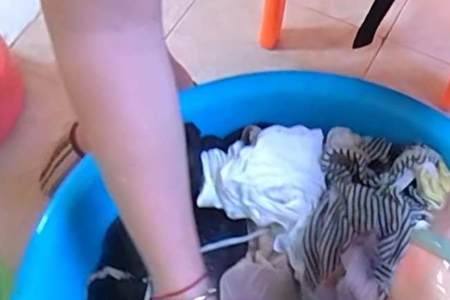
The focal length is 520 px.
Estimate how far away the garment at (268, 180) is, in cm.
52.2
